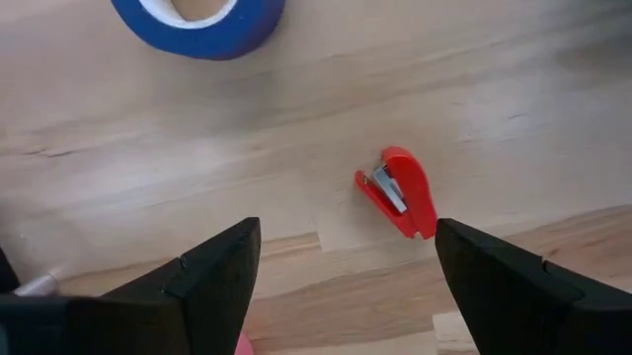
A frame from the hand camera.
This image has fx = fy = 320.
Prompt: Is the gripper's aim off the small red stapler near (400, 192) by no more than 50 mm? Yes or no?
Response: yes

